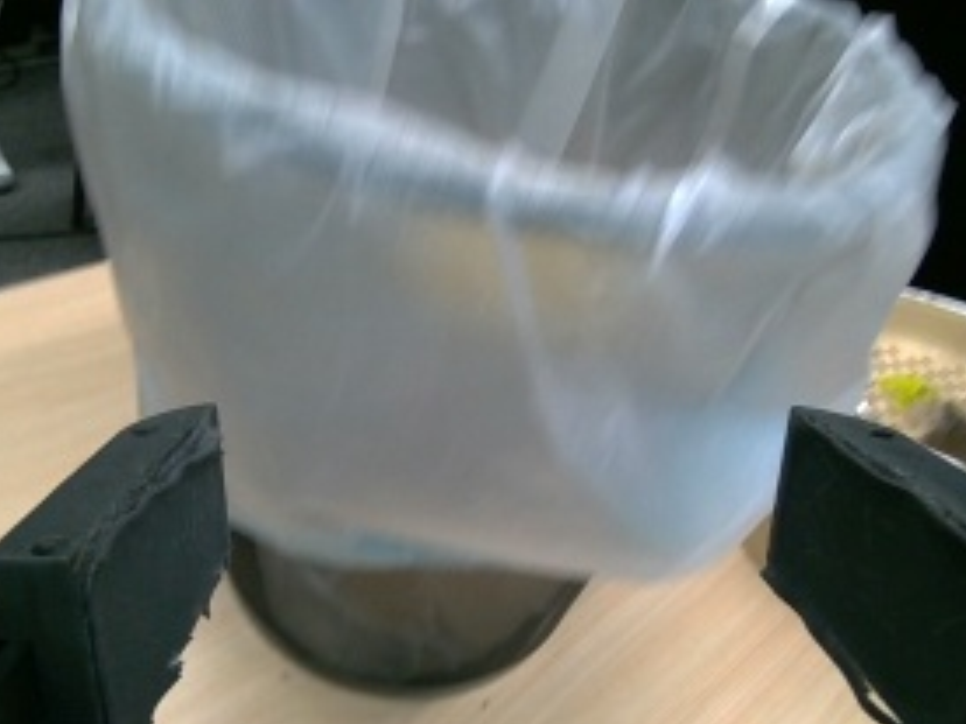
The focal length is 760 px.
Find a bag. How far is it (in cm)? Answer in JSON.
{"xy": [498, 260], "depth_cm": 14.2}
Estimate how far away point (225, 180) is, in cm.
14.7
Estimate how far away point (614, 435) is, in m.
0.173
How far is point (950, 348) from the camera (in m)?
0.419
